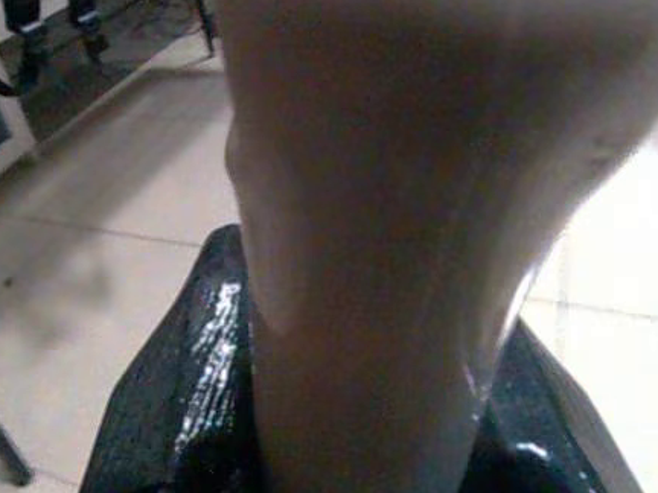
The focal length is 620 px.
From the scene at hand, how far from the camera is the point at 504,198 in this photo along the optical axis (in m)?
0.061

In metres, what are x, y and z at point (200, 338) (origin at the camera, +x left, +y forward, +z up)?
(0.013, 0.064, -0.009)

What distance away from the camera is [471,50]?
0.055m

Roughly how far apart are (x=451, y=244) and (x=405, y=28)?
0.021 meters

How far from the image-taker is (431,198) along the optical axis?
6.0cm

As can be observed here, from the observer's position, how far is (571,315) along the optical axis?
97.5cm

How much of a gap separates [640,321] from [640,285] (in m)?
0.078

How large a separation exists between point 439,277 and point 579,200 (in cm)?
1.8

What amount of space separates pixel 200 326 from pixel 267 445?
0.53 inches

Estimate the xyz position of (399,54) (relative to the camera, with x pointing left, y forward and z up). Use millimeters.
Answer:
(-6, 55, 17)

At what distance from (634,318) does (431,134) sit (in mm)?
1012

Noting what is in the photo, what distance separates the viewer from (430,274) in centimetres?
6.3

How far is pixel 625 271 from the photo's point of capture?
3.392 ft

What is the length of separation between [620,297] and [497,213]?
3.375 ft

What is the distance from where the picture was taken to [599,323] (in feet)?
3.145

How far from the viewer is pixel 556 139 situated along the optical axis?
0.061m

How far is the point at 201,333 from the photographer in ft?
0.210

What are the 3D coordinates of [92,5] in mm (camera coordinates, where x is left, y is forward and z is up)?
(260, 645, 265)
